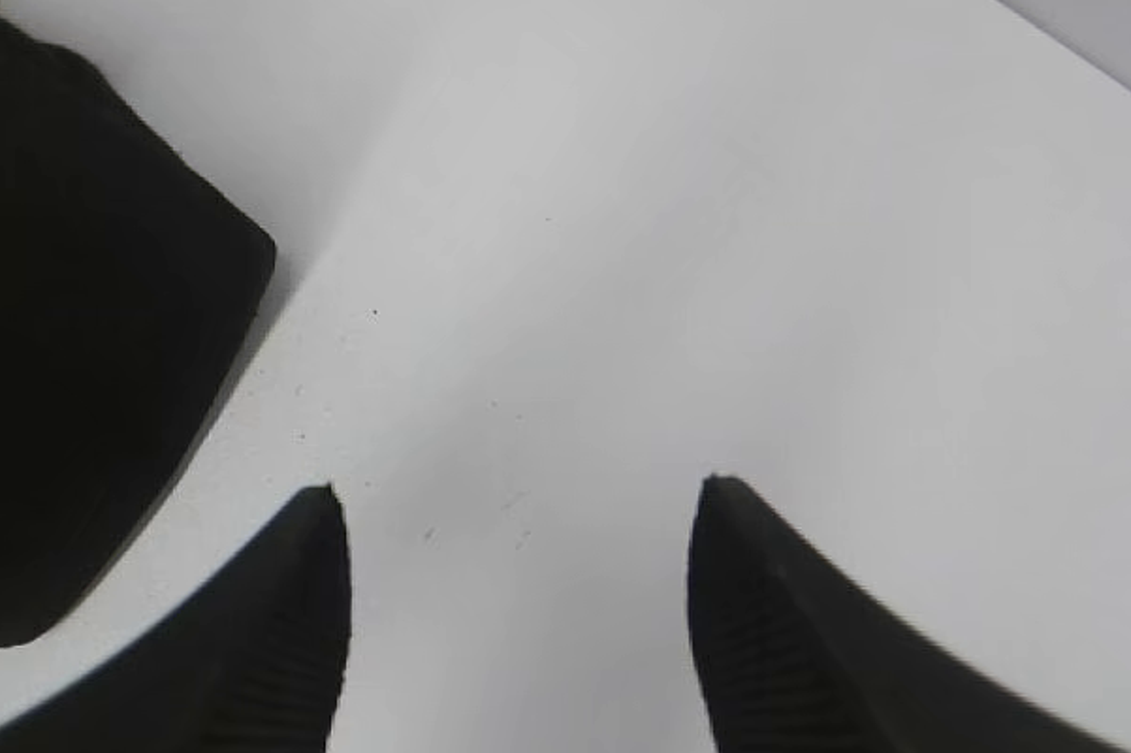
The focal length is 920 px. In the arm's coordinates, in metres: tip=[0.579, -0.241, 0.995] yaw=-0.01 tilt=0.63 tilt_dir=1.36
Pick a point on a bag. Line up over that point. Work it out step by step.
Bag: at (63, 304)
Where the gripper would land: (431, 549)
Gap right in the picture ~ -0.088 m
Gap up in the picture ~ 0.054 m
Picture right, in the arm's axes = (cos(yaw), sin(yaw)) = (cos(-0.01), sin(-0.01)) = (1.000, -0.010)
Picture up, in the arm's axes = (-sin(yaw), cos(yaw)) = (0.010, 1.000)
Move = gap right * picture right + gap up * picture up = -0.088 * (1.000, -0.010) + 0.054 * (0.010, 1.000) = (-0.087, 0.055) m
Goal = tip + move = (0.579, -0.241) + (-0.087, 0.055) = (0.492, -0.186) m
Distance to move = sqrt((-0.087)**2 + 0.055**2) = 0.103 m
Already lined up (within 0.02 m)? 0.103 >= 0.02, so no
